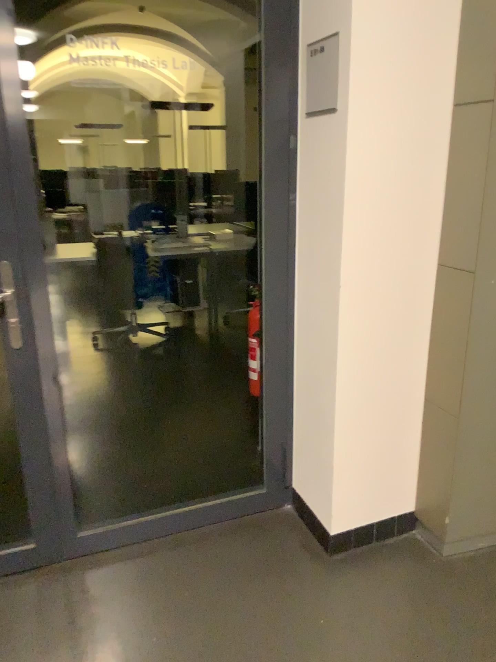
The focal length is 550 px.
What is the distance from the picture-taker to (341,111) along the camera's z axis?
5.45ft

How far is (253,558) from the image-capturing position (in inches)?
80.9

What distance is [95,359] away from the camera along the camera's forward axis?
4.09m

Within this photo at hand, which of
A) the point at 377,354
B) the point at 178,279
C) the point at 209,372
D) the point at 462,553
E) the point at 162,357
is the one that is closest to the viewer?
the point at 377,354

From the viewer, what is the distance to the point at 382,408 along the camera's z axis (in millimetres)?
2004

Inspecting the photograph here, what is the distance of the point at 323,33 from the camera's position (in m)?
1.70

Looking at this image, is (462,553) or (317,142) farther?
(462,553)

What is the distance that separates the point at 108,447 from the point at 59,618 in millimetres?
1116

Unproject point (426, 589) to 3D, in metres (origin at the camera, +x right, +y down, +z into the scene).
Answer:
(0.62, 0.92, 1.89)

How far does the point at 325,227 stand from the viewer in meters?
1.83

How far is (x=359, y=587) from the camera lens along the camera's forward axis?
191 centimetres

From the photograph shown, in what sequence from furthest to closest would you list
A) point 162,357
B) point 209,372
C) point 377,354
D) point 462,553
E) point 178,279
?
point 178,279 → point 162,357 → point 209,372 → point 462,553 → point 377,354

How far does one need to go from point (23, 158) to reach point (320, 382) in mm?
1240

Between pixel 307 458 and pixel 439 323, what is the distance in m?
0.74

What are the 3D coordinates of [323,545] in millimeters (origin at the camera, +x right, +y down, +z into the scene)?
(289, 843, 2076)

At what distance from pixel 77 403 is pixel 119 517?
1323 mm

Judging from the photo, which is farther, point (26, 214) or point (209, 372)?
point (209, 372)

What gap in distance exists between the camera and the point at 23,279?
1764 millimetres

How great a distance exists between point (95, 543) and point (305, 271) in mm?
1298

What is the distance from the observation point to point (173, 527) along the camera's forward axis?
2170mm

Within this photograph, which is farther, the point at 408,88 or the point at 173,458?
the point at 173,458

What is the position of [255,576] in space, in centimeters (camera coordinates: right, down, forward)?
(3, 91, 196)

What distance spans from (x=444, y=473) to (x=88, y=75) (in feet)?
5.93
